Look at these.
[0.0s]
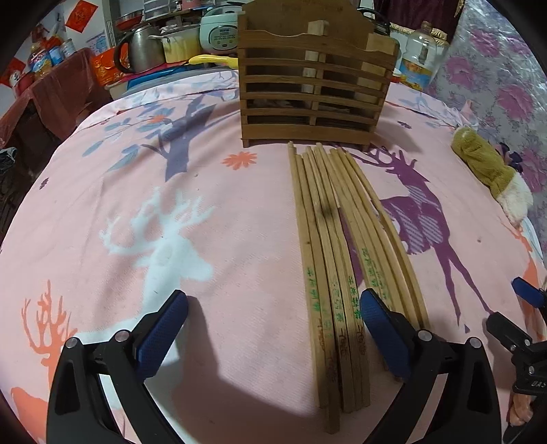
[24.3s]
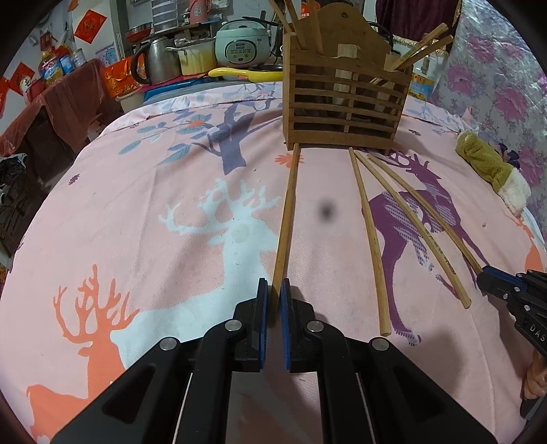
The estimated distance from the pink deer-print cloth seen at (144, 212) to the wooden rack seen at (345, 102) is 9 inches.
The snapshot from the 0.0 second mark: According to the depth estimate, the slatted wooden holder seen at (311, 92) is 6 inches from the camera.
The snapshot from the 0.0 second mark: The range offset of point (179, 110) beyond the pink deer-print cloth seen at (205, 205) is 4 inches.
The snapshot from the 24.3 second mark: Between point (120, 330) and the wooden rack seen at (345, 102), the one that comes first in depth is point (120, 330).
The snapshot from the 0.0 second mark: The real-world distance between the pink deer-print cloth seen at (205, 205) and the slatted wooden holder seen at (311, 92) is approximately 5 inches.
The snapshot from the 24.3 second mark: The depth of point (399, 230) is 6 inches.
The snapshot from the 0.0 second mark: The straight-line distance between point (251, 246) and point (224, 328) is 2 inches.
